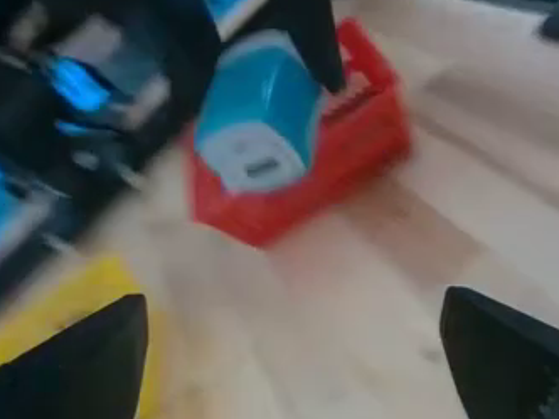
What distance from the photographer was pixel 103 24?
16.9cm

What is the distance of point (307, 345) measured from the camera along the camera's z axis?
1.000 feet

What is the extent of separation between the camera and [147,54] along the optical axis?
171mm

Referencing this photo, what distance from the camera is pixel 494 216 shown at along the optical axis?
0.935 ft

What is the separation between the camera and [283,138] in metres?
0.144

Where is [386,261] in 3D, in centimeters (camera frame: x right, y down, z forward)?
(5.9, 2.9, 30.8)

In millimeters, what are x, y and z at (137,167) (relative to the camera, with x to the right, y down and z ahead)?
(-153, -45, 580)

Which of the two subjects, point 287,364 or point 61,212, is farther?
point 61,212

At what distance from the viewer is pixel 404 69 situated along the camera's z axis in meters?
0.411

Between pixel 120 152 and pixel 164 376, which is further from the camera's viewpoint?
pixel 120 152

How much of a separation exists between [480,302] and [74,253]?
52.8cm

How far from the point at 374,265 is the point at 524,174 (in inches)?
3.61

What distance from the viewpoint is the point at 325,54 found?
0.527 feet

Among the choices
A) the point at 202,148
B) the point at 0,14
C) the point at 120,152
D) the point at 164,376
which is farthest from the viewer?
the point at 120,152

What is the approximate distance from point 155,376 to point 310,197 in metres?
0.159

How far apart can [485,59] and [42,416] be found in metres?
0.364

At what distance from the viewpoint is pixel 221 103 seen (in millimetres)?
151

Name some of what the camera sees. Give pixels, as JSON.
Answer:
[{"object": "red mesh basket", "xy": [357, 100]}]
